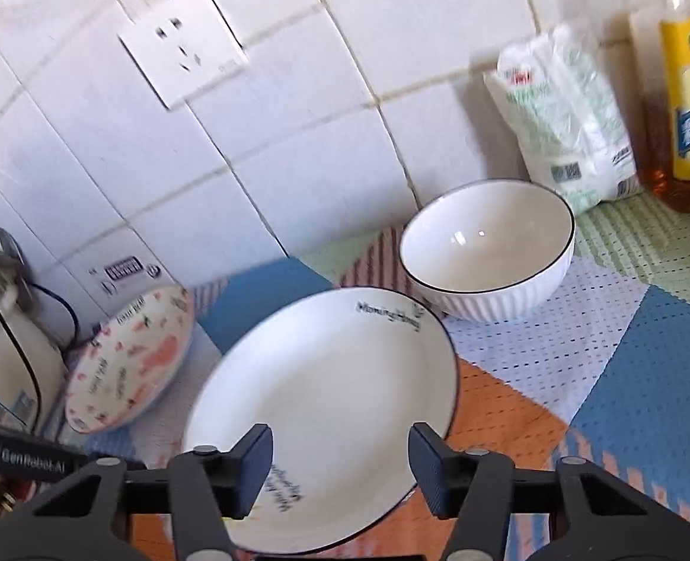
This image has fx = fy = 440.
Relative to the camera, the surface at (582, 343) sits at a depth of 23 cm.
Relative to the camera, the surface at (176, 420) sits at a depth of 33 cm.
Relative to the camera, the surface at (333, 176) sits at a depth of 37 cm.
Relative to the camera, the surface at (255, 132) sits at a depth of 35 cm.
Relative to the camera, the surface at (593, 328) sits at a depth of 23 cm.
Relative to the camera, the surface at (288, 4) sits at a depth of 27 cm.
